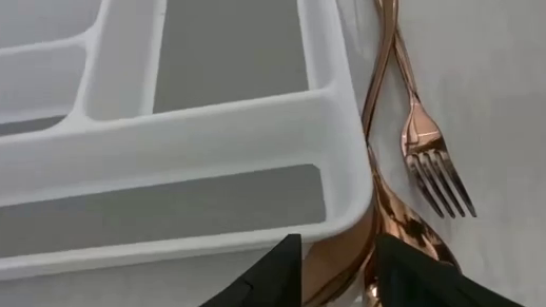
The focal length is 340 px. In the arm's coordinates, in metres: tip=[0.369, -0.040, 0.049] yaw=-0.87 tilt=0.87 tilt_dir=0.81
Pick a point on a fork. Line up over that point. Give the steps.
Fork: pixel (427, 159)
Going straight down, the gripper lands at: (339, 263)
Error right in the image ~ 0.047 m
Error up in the image ~ 0.060 m
Image right, in the arm's axes = (cos(yaw), sin(yaw)) = (cos(-0.87), sin(-0.87)) = (0.645, -0.764)
Image up, in the arm's axes = (-sin(yaw), cos(yaw)) = (0.764, 0.645)
Move = error right * image right + error up * image up = 0.047 * (0.645, -0.764) + 0.060 * (0.764, 0.645) = (0.076, 0.003) m
Goal = tip + move = (0.369, -0.040) + (0.076, 0.003) = (0.445, -0.037) m
Distance to move = sqrt(0.076**2 + 0.003**2) = 0.076 m
Lined up before the move (within 0.02 m)? 0.076 >= 0.02, so no
